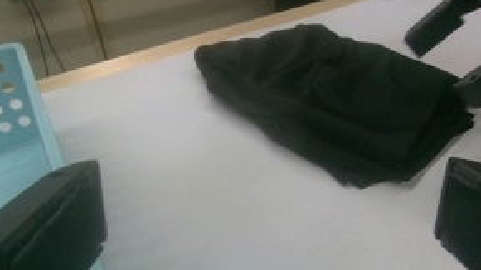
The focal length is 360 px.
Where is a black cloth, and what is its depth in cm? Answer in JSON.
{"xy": [357, 105], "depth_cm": 28.1}
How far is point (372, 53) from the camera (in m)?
0.353
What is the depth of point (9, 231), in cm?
6.1
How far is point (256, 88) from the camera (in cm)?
30.2
